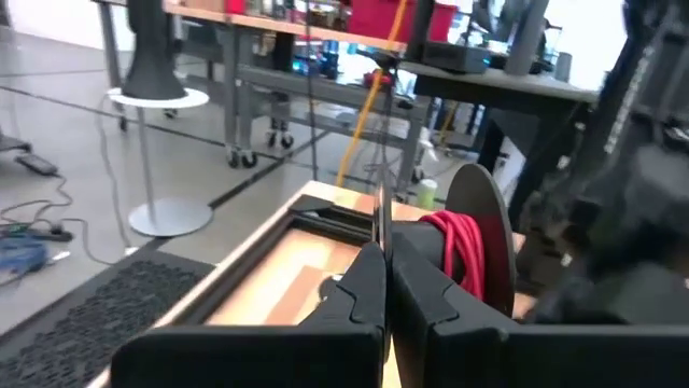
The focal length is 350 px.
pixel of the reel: (473,233)
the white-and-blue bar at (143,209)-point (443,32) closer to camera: not in the image
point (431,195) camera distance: 223 centimeters
